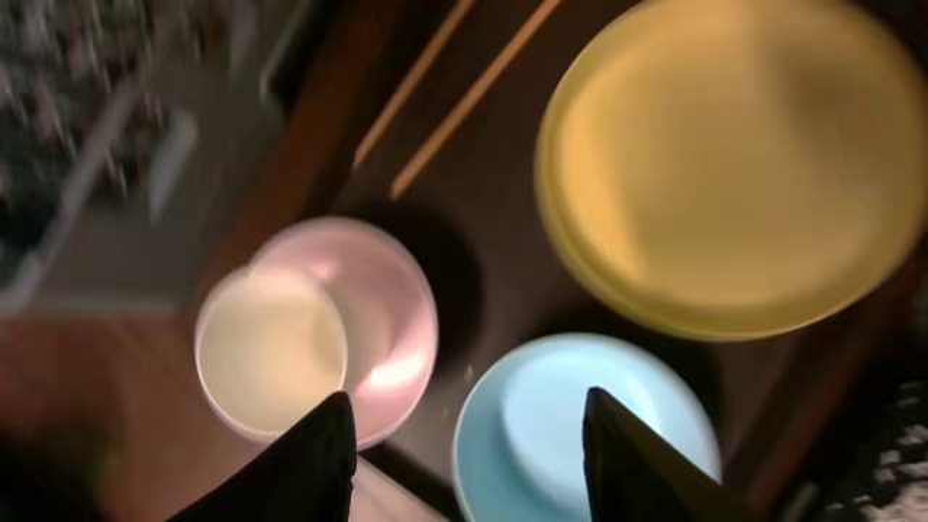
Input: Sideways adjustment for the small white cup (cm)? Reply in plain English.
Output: Taken left-right from the claw, the small white cup is located 8.9 centimeters to the left.
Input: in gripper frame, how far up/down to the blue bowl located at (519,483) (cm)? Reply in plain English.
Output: In the gripper's frame, the vertical correction needed to align with the blue bowl located at (519,483) is 15.2 centimeters down.
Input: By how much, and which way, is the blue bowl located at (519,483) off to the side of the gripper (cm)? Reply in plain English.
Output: Relative to the jaws, the side-to-side position of the blue bowl is 3.3 centimeters to the right.
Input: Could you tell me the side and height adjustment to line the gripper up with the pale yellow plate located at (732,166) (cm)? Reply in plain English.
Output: In the plane perpendicular to the gripper's axis, the tool must move to align with the pale yellow plate by 14.9 centimeters to the right and 1.1 centimeters up.
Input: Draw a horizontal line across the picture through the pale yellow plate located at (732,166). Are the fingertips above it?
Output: No.
